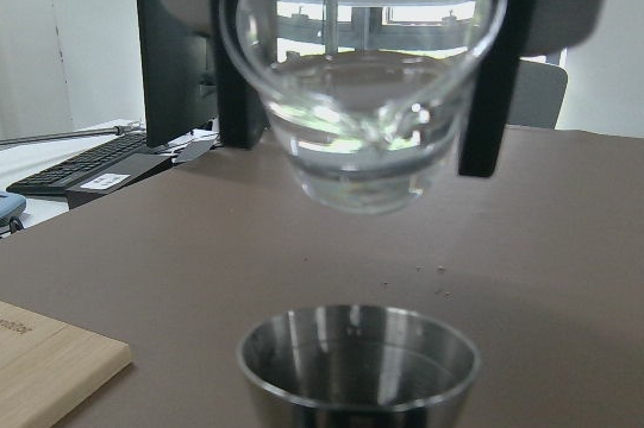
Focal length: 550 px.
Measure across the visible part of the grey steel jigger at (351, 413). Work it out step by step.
True span ≈ 3.5 cm
Opposite edges: (257, 413), (457, 413)
Span in the image = 457 - 257 = 200 px
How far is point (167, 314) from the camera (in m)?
0.50
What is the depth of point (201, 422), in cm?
37.6
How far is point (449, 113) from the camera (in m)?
0.11
